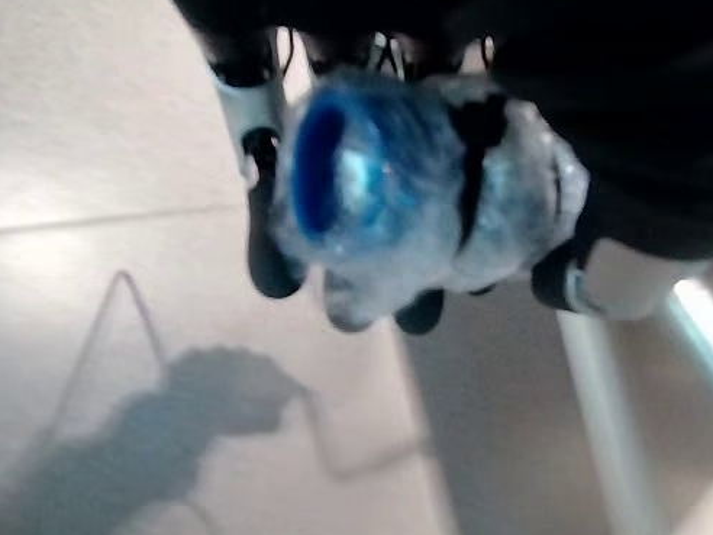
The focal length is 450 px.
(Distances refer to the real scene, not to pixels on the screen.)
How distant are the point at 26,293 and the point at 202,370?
0.15 m

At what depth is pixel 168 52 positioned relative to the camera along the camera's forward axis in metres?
0.51

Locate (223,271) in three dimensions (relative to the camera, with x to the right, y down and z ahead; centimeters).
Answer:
(-13.1, 0.6, 47.3)

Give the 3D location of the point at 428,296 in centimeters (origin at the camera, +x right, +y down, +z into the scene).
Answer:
(2.5, 1.0, 15.5)

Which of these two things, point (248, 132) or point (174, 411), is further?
point (174, 411)

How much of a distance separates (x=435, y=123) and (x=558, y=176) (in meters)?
0.03

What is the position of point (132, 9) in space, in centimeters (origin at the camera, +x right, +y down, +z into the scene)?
(-21.6, -25.0, 50.5)

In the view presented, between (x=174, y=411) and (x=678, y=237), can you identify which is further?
(x=174, y=411)

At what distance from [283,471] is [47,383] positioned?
213 millimetres

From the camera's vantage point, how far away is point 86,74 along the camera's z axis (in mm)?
471

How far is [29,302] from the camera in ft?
1.31

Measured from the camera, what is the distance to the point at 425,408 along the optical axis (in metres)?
0.53

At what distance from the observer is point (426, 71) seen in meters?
0.13

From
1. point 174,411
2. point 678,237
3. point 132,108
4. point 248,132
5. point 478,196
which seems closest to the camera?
point 678,237

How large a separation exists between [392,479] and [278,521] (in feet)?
0.42

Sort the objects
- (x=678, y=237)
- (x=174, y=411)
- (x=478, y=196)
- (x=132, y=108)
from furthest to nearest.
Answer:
(x=132, y=108), (x=174, y=411), (x=478, y=196), (x=678, y=237)

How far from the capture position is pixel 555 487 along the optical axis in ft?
1.91

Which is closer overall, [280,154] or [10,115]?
[280,154]

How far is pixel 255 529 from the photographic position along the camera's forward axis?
16.34 inches

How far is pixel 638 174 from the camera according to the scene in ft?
0.22

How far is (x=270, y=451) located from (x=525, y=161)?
1.361 ft

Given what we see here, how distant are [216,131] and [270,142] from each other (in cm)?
40.9

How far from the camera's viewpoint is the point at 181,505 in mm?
399
